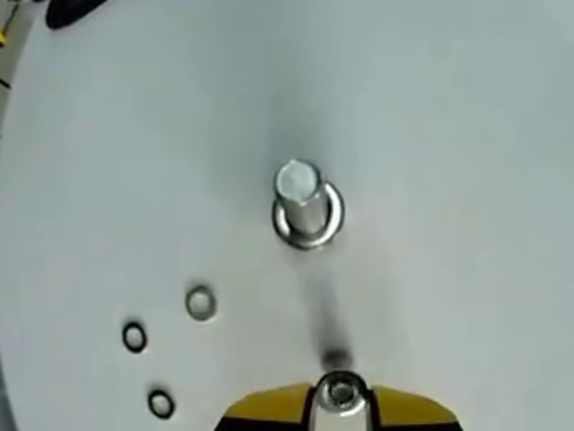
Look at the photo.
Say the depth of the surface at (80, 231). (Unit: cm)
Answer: Roughly 20.7 centimetres
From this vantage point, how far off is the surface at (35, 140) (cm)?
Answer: Roughly 23.4 centimetres
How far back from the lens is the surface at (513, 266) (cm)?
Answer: Roughly 16.9 centimetres
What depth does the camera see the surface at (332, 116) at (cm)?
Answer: Roughly 20.2 centimetres
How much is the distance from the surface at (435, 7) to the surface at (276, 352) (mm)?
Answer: Roughly 261 millimetres
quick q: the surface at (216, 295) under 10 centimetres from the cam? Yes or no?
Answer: No
